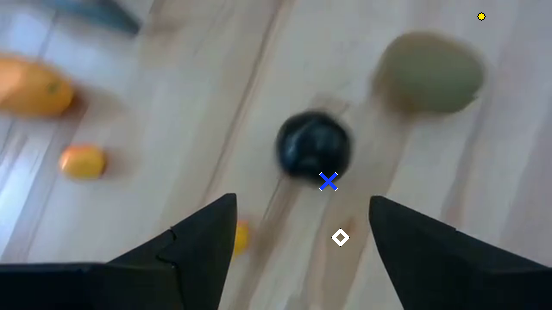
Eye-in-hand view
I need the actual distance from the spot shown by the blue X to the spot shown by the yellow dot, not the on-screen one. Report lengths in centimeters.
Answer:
19.2 centimetres
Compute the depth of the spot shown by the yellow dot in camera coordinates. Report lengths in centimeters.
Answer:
23.0 centimetres
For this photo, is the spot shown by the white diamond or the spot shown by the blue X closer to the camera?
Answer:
the spot shown by the blue X
